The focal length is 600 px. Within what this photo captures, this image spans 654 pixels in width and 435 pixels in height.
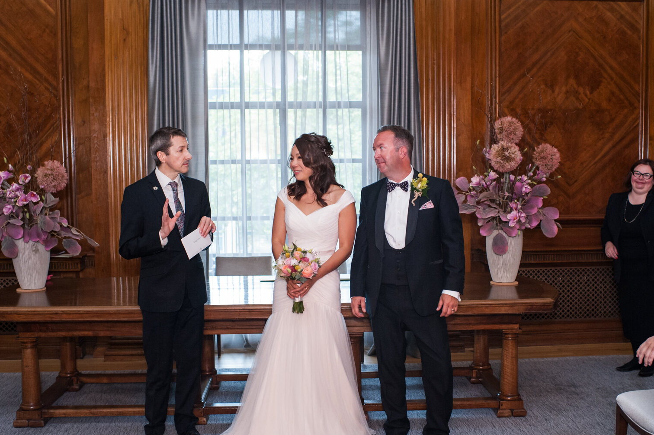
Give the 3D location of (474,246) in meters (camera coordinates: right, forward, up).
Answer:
(1.36, 5.44, -0.27)

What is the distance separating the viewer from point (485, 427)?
3.69 m

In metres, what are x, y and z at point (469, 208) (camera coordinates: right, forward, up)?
(1.04, 4.30, 0.07)

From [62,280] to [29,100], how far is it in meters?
1.66

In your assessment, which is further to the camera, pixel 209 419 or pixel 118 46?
pixel 118 46

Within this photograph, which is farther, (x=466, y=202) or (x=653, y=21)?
(x=653, y=21)

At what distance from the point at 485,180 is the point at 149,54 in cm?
301

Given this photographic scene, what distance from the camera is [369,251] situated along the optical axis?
3.34 metres

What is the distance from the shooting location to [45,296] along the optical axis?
4.01 meters

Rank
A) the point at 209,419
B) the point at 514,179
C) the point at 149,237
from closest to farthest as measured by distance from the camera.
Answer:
the point at 149,237 → the point at 209,419 → the point at 514,179

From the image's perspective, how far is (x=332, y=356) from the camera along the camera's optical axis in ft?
10.9

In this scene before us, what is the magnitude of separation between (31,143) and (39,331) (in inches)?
82.2

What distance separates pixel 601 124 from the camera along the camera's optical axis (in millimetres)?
5462

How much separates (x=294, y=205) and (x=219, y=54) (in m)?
2.46

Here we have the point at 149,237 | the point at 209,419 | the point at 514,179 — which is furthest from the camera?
the point at 514,179

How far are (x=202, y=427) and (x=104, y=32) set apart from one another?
3.37 metres

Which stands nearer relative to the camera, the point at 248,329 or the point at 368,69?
the point at 248,329

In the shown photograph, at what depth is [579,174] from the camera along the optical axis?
215 inches

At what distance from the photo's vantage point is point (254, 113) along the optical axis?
5381 mm

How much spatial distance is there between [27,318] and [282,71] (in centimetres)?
290

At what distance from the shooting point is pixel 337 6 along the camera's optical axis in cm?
535

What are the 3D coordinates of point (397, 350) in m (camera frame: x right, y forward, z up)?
(0.40, 3.33, -0.75)

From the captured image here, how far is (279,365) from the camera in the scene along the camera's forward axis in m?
3.29
